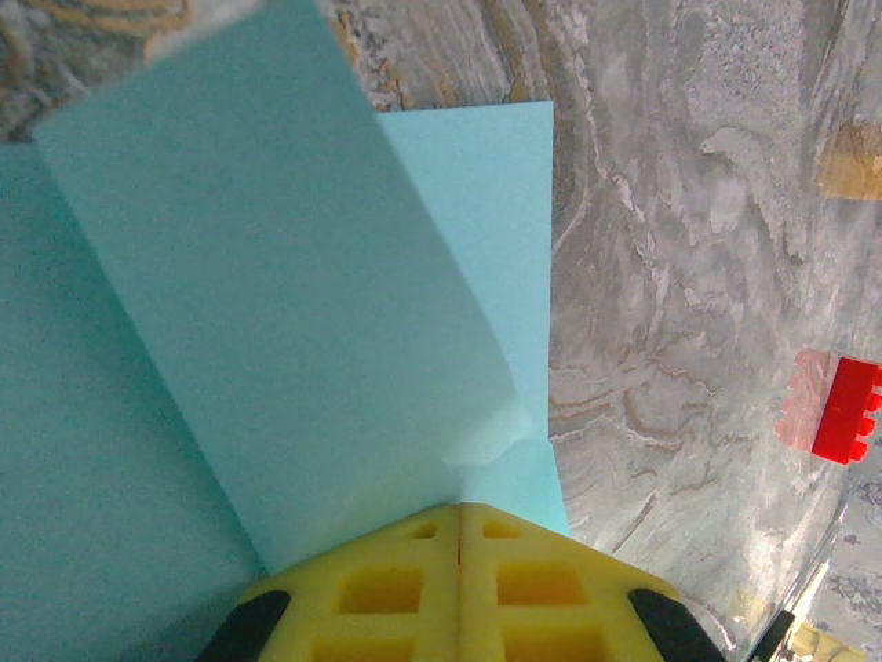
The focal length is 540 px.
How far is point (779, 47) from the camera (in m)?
0.143
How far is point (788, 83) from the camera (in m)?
0.154
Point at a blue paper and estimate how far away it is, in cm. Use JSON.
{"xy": [290, 283], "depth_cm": 5.9}
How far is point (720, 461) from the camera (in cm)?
20.0
